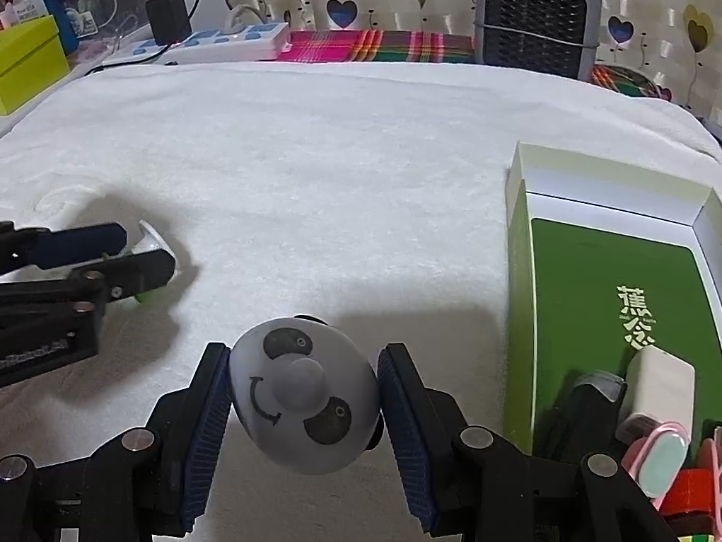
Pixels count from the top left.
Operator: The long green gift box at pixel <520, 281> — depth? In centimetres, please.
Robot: 17.2
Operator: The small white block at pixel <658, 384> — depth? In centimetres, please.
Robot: 12.1
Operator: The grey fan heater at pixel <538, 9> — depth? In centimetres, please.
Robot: 29.4
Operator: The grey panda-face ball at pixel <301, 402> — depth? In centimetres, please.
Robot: 9.9
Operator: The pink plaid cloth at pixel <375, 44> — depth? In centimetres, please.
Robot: 48.1
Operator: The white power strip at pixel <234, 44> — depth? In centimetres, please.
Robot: 46.8
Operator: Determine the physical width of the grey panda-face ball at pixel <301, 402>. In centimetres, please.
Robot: 3.7
